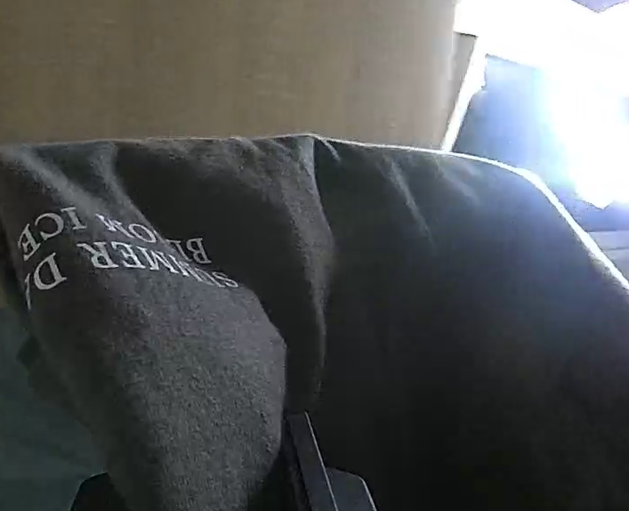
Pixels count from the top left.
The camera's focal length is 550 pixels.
How much farther into the scene does the surface at 67,56 lie than the surface at 552,435?
[A] 29.3cm
[B] 16.2cm
Answer: B
Given 10cm, is the surface at 320,510 nearer the camera than that?
[A] No
[B] Yes
Answer: B
From the camera's viewpoint, is the beige panel at 100,109 closer in than the surface at 314,114?
[A] Yes
[B] No
Answer: A
